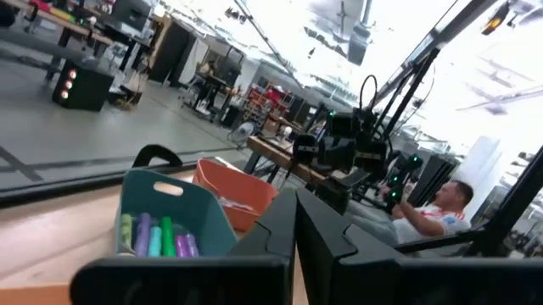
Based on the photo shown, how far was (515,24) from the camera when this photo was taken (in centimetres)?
306.9

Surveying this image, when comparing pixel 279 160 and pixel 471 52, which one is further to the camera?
pixel 471 52

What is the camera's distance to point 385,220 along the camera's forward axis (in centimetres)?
225.1

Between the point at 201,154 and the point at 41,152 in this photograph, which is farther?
the point at 201,154

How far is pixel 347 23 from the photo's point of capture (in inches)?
187.62

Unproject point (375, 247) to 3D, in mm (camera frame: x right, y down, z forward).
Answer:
(23, 21, 62)

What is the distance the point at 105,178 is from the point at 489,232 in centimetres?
82.8

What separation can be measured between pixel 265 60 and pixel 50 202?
5.23 meters

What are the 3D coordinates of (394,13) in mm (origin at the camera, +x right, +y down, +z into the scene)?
(1720, -2005, 3874)

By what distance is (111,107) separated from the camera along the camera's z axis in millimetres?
3960

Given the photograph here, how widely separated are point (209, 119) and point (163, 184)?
17.146 feet

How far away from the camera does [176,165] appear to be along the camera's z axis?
0.67 metres

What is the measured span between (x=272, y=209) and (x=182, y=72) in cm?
588.3

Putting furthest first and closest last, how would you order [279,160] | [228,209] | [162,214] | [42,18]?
[42,18]
[279,160]
[228,209]
[162,214]

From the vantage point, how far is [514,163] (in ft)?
12.02

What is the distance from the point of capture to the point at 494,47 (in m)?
3.54

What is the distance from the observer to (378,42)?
4662mm
